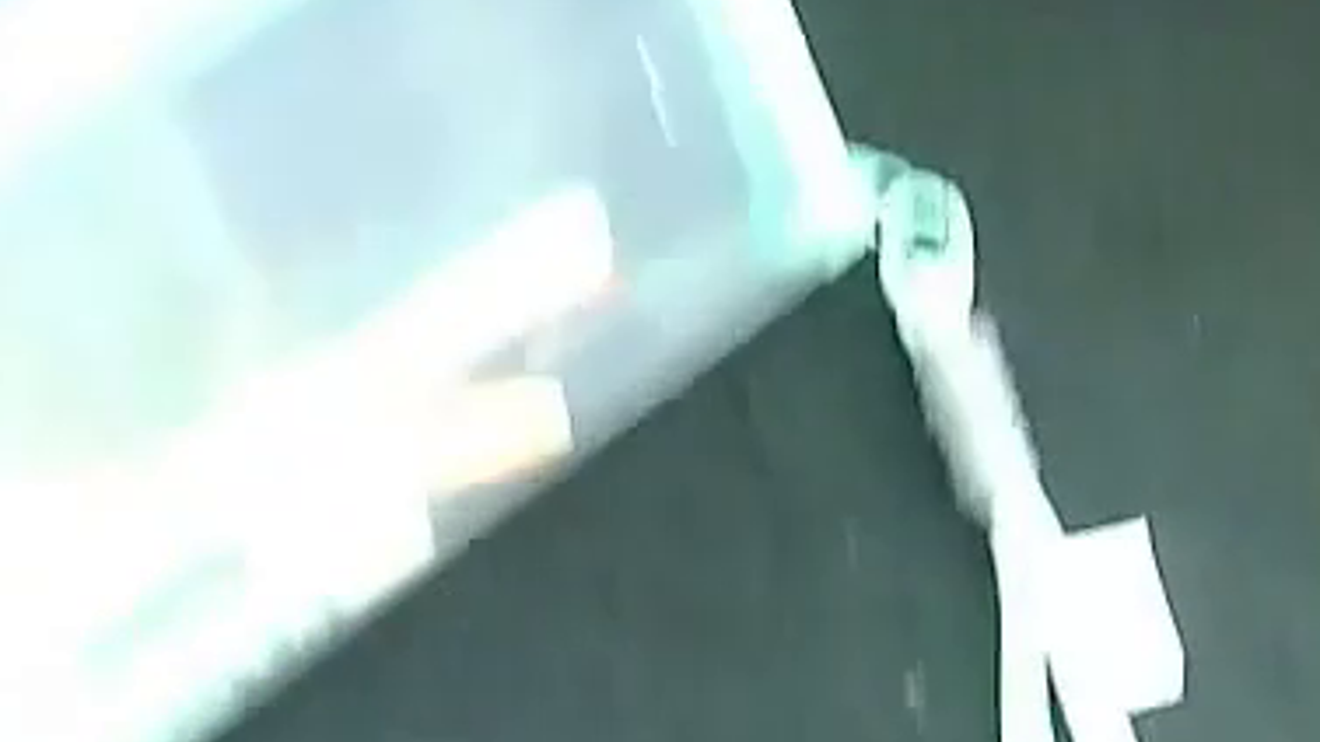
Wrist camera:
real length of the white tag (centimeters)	4.0
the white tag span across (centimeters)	2.4
